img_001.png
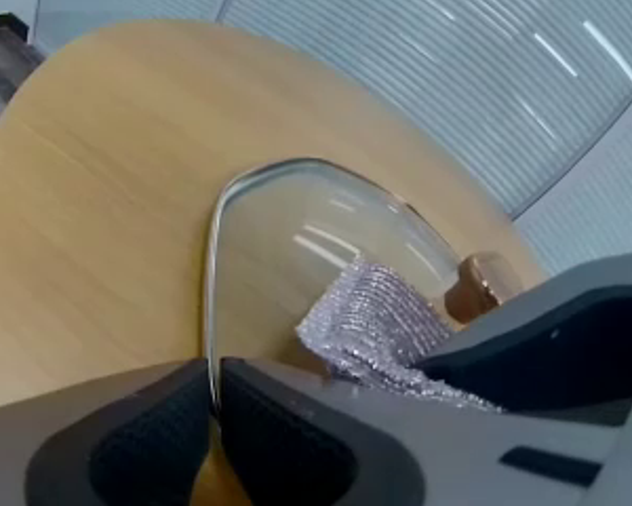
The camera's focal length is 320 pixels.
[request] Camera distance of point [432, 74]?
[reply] 76.2 centimetres
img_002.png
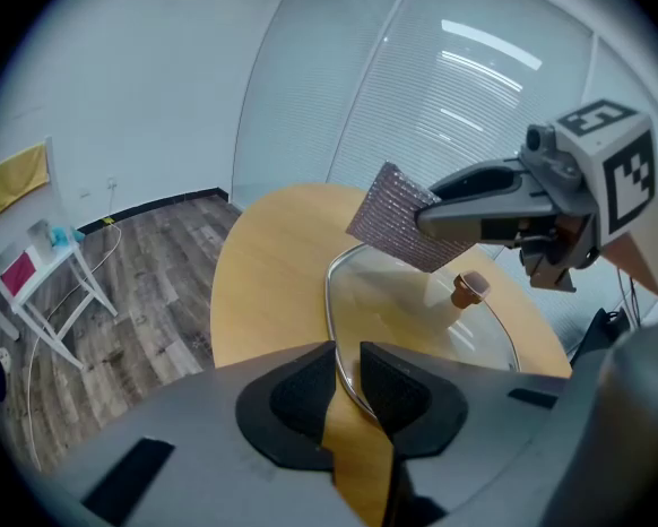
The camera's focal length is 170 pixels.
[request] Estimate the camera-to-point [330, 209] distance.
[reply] 36.8 centimetres
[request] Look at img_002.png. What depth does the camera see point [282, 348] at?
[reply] 11.8 centimetres
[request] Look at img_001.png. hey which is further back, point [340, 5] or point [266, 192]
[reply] point [340, 5]
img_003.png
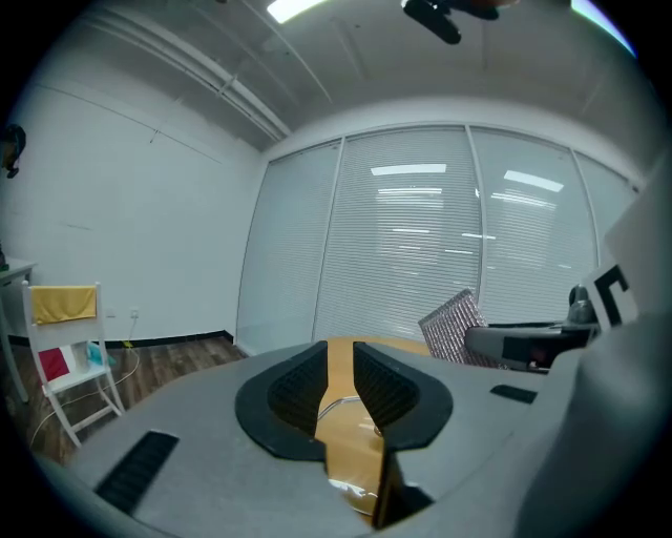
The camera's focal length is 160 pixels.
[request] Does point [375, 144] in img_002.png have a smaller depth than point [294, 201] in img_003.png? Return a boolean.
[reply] true
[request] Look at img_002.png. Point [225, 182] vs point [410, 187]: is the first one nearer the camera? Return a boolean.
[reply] false
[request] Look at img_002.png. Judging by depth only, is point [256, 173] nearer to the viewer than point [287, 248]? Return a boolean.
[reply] false
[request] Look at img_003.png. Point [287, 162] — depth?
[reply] 156.8 centimetres
